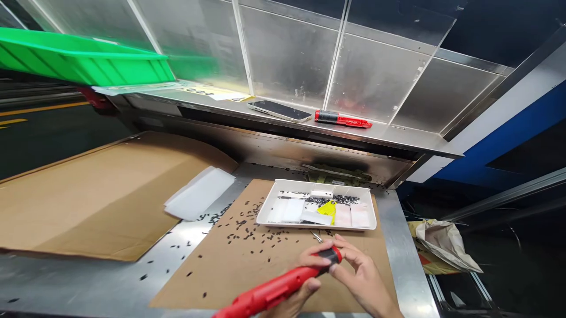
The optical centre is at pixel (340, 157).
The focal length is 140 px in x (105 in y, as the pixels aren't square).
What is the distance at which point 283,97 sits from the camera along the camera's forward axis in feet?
1.42

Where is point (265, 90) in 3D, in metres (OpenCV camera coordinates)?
(-0.221, -0.260, 0.422)

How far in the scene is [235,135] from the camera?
1.916 feet

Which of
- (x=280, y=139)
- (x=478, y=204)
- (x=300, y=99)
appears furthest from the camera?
(x=478, y=204)

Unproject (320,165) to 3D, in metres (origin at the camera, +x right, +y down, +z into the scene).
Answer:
(-0.091, 0.044, 0.664)

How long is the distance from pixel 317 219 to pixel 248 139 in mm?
493

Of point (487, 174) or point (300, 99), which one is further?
point (487, 174)

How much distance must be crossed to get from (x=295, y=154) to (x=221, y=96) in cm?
34.0

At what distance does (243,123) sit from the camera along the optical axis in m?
0.54

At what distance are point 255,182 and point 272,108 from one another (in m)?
0.42

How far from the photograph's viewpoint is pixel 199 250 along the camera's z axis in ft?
1.29

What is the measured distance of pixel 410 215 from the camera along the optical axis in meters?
1.38

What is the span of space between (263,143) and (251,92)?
250 millimetres

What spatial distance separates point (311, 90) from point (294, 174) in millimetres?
491

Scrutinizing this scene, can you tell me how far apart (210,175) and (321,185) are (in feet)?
1.39

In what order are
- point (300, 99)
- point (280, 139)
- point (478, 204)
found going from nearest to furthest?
point (300, 99)
point (280, 139)
point (478, 204)

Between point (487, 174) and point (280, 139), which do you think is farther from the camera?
point (487, 174)

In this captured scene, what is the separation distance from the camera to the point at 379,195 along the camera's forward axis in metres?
0.71

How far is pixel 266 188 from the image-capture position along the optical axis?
60.8 cm

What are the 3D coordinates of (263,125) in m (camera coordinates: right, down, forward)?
(-0.288, -0.162, 0.539)

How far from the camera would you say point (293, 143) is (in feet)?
1.91

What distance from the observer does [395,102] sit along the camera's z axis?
1.396 feet
